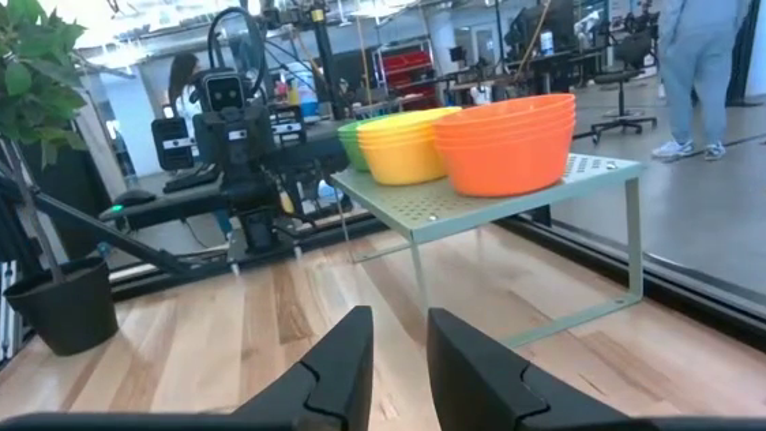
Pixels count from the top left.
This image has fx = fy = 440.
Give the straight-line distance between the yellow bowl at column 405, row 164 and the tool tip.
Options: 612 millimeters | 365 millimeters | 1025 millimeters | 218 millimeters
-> 365 millimeters
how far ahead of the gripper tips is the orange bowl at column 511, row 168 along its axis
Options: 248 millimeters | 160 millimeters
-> 248 millimeters
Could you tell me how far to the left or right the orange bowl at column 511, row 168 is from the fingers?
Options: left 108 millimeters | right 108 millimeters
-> right 108 millimeters
